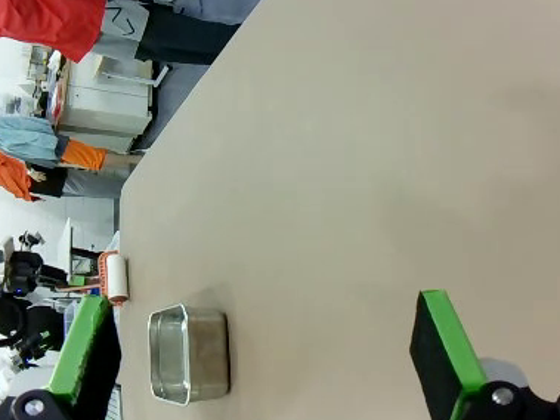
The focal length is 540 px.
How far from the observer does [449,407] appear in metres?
0.105

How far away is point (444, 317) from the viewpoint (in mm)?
122

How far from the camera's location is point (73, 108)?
13.959 ft

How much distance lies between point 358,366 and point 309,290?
0.096m

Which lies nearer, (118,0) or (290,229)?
(290,229)

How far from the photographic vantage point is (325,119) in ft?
1.574

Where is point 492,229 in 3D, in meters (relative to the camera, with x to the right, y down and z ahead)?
(0.129, 0.014, 0.306)

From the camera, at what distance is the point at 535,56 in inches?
10.99

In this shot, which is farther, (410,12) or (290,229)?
(290,229)

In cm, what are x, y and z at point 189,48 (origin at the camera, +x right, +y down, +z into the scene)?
(-44.2, -78.7, 249.9)

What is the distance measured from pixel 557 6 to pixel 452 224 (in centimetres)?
15.2

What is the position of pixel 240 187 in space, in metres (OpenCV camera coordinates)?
(-0.048, -0.027, 0.641)

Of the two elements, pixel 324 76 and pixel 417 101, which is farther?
pixel 324 76

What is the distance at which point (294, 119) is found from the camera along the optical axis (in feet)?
1.746

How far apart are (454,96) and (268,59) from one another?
306mm

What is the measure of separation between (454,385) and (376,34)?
1.201ft

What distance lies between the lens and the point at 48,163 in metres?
3.878

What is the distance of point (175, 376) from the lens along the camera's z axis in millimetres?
756

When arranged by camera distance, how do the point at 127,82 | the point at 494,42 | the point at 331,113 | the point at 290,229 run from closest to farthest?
the point at 494,42, the point at 331,113, the point at 290,229, the point at 127,82

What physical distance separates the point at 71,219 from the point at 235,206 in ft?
14.111

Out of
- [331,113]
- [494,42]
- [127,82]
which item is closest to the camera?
[494,42]

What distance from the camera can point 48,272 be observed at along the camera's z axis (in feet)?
3.752

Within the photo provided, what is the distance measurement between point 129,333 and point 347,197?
0.837 meters
